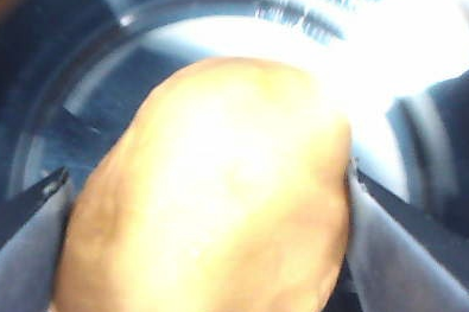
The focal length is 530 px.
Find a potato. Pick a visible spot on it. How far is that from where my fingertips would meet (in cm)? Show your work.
Where the fingertips would meet: at (205, 182), depth ≈ 13.4 cm
Potato: at (213, 214), depth ≈ 10.7 cm
Ahead = object depth − fingertip depth = 10.7 − 13.4 = -2.7 cm
Right of the fingertips ≈ 0.2 cm
Down from the fingertips ≈ 0.1 cm
Distance = √(ahead² + right² + down²) = √((-2.7)² + 0.2² + 0.1²) = 2.7 cm
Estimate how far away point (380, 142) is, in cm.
17.6
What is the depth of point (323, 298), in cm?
11.8
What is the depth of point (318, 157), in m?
0.120
